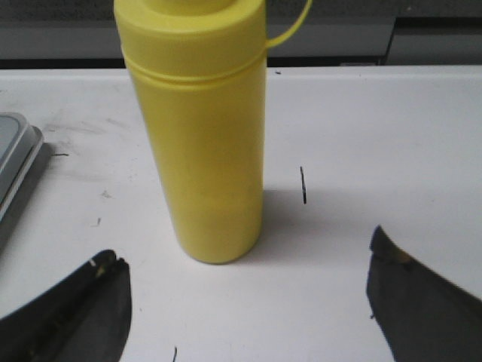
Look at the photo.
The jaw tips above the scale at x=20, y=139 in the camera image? no
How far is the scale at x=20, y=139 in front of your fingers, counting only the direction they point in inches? 6.9
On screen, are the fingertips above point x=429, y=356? yes
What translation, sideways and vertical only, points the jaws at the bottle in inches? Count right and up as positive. [-0.8, 2.5]
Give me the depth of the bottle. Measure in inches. 5.4
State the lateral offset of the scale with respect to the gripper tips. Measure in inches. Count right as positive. -6.7
